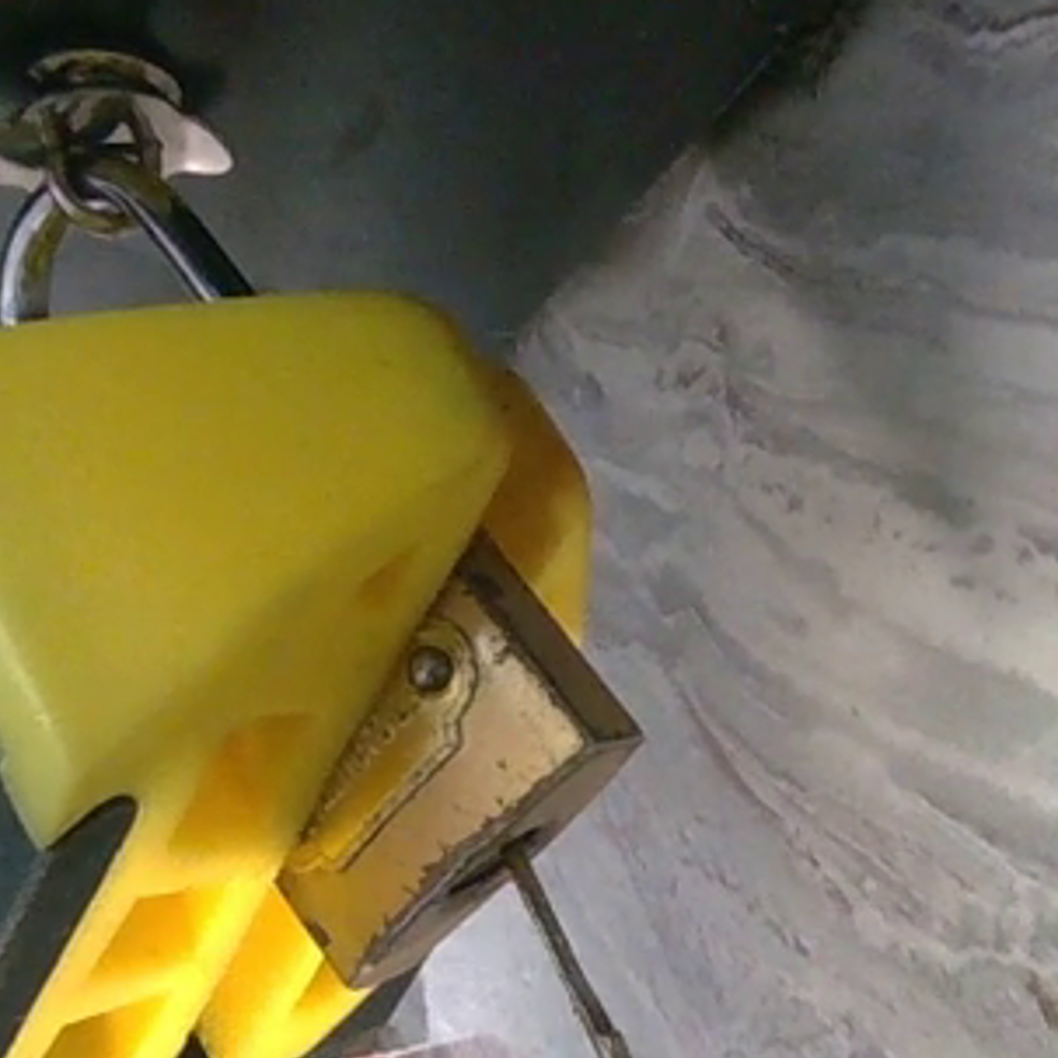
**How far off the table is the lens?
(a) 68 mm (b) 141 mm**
a

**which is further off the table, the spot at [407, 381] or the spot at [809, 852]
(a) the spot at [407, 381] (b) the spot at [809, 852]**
a

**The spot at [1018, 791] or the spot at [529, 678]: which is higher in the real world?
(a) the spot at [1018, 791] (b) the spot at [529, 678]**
b

